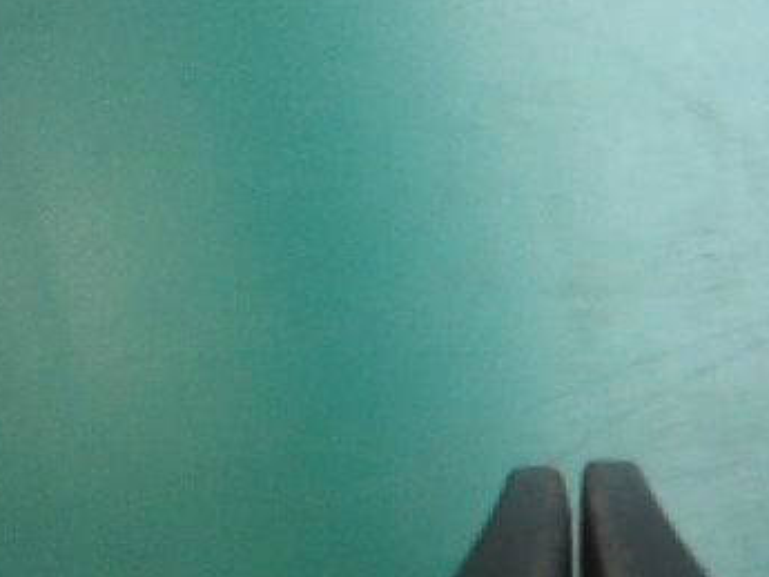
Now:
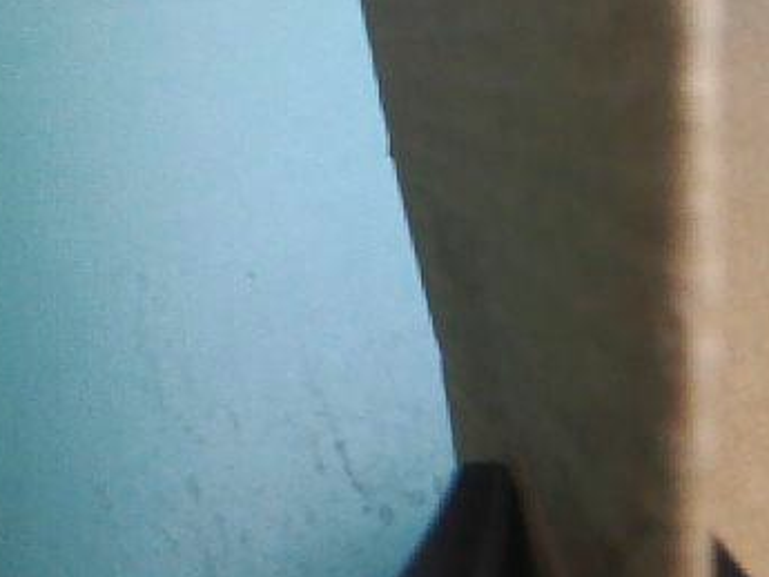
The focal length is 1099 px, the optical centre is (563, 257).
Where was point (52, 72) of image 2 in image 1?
out of view
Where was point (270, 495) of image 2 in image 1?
out of view
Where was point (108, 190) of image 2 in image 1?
out of view
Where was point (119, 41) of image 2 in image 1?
out of view
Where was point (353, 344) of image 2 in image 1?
out of view
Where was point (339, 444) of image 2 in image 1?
out of view
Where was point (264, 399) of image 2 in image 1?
out of view
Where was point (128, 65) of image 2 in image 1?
out of view
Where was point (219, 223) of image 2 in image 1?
out of view
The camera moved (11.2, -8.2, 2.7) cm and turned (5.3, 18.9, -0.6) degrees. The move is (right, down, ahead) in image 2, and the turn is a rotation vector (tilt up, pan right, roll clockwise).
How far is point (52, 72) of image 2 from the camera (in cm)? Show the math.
In image 1: out of view, so can't triangulate
Depth by eye ≈ 39.4 cm
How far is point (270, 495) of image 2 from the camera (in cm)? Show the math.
In image 1: out of view, so can't triangulate
Depth by eye ≈ 34.8 cm
